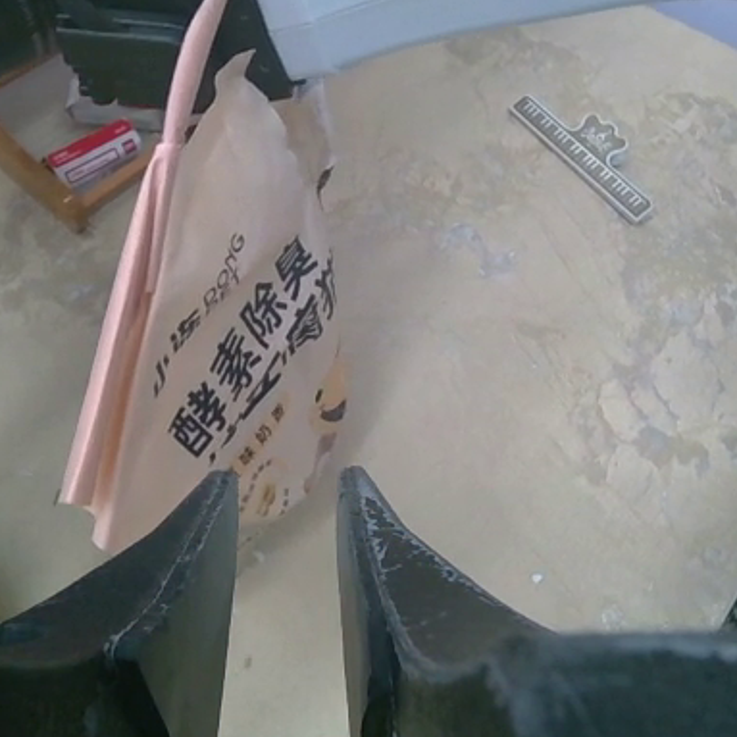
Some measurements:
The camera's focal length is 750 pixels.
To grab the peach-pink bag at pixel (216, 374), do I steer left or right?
left
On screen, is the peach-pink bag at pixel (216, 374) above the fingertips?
yes
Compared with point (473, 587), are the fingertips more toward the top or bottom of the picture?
top
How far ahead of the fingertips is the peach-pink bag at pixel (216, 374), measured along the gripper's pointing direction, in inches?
4.2 in
